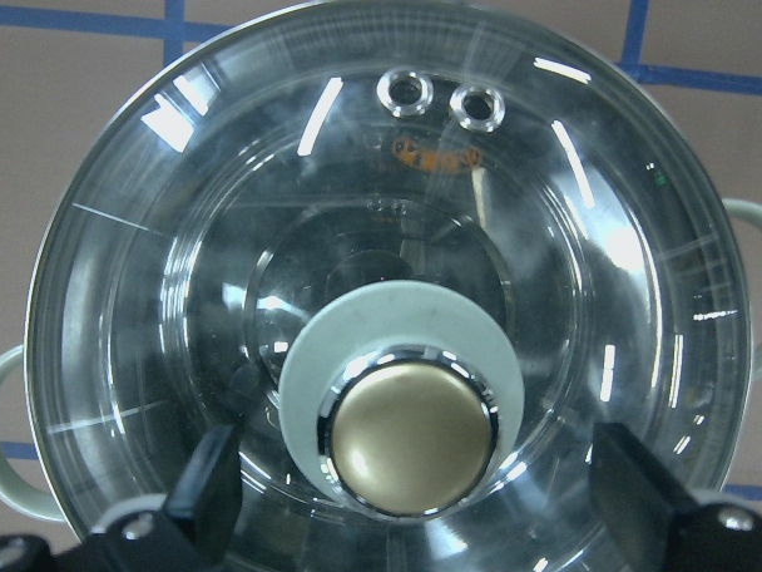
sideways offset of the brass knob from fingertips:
2 mm left.
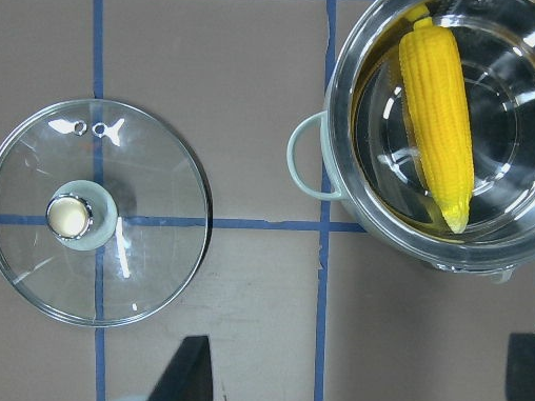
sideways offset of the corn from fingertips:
83 mm right.
